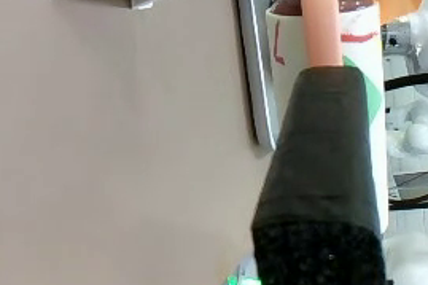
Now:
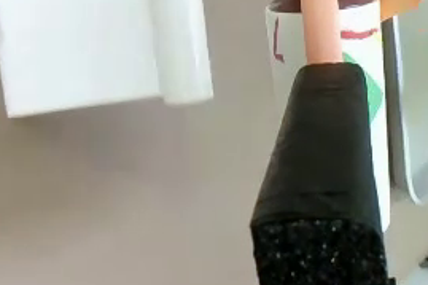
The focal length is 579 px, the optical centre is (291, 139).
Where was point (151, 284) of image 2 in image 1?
[121, 155]
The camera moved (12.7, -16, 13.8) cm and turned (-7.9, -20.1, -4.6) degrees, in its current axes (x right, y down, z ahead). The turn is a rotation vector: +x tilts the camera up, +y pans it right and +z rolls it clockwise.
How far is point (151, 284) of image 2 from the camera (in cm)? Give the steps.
Match in image 1: (121, 155)
Lens distortion: too large to triangulate
Depth by eye ≈ 37.9 cm
